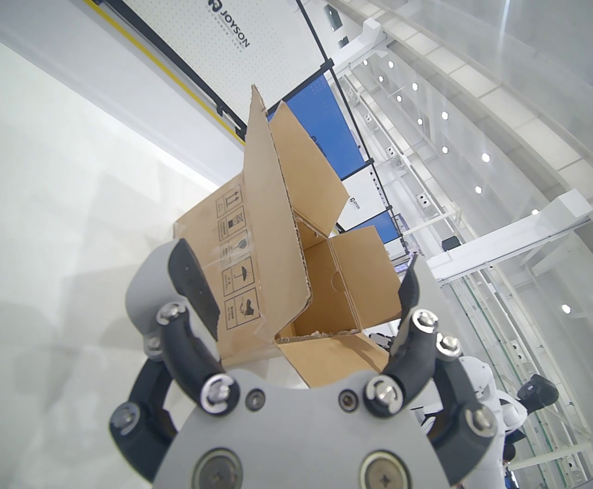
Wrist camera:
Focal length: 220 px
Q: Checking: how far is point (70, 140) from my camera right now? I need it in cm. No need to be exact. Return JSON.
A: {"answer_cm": 27}
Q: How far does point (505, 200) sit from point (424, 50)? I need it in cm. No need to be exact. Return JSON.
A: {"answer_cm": 410}
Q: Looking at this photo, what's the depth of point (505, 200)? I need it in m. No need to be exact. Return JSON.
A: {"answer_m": 4.85}
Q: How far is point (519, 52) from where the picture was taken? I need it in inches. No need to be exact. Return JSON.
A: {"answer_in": 135}
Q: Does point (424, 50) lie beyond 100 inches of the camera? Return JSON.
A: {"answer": true}
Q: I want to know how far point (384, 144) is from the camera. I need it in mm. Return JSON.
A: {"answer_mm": 6707}
